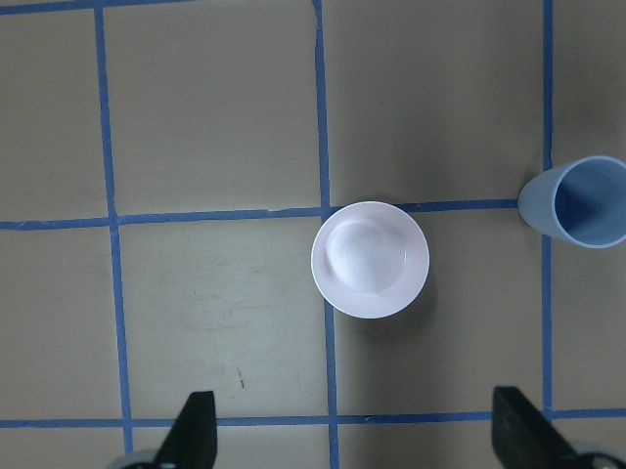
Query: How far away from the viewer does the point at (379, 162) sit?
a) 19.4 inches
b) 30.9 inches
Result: a
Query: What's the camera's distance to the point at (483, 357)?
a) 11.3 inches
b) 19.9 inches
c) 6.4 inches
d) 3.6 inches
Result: b
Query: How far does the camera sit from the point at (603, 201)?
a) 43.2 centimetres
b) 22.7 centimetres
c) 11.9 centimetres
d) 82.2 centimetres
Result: a
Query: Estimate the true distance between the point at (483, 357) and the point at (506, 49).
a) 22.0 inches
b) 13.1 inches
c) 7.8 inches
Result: b
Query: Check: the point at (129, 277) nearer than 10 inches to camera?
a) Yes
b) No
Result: b
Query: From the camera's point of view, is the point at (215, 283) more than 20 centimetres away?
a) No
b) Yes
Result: b
